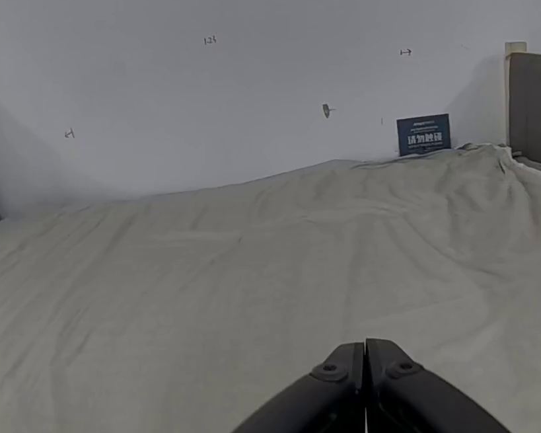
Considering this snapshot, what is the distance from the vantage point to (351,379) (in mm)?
85

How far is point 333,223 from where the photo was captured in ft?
2.58

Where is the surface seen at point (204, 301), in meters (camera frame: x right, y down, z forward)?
(-0.118, 0.146, 0.649)

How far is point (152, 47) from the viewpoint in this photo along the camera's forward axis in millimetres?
1145

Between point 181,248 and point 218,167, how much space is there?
0.49 meters

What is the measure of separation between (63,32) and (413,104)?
1.27 metres

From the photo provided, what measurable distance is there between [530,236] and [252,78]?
3.017ft

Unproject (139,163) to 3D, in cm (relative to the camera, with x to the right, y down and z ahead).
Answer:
(-48.2, -17.9, 132.4)

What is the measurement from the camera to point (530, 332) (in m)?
0.39

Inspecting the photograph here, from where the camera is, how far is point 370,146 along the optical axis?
1.17m

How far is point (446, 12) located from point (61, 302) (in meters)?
1.28

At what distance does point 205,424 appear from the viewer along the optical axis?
1.388ft

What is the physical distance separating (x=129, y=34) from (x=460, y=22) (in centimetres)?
108.7

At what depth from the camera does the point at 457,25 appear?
3.141ft

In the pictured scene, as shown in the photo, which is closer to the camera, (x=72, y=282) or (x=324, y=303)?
(x=324, y=303)

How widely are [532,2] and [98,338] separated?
146.7cm

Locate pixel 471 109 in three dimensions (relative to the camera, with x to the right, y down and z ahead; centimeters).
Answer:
(64.6, -34.9, 106.0)

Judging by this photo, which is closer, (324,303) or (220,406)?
(220,406)

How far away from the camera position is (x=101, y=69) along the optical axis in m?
1.20

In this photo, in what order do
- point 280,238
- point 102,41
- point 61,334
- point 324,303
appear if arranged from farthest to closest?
point 102,41
point 280,238
point 61,334
point 324,303

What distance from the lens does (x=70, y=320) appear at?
665 mm

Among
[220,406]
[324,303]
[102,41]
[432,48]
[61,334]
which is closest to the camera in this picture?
[220,406]

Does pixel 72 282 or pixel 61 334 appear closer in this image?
pixel 61 334
